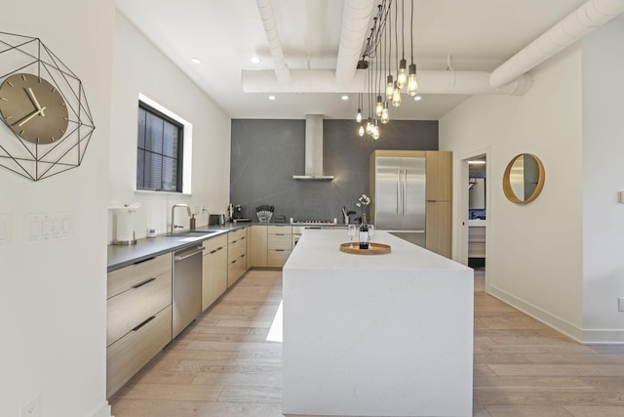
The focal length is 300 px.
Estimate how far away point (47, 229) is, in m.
1.290
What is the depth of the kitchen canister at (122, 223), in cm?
256.4
